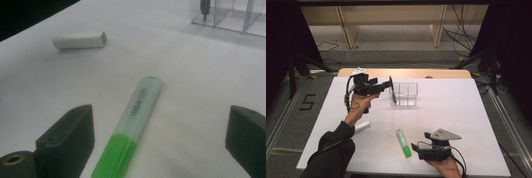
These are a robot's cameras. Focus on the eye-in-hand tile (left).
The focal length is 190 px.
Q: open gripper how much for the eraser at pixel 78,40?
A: Best guess: 0.024 m.
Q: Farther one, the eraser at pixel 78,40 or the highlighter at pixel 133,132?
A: Looks like the eraser.
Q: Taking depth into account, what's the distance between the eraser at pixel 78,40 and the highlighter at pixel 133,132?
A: It comes to 0.207 m.
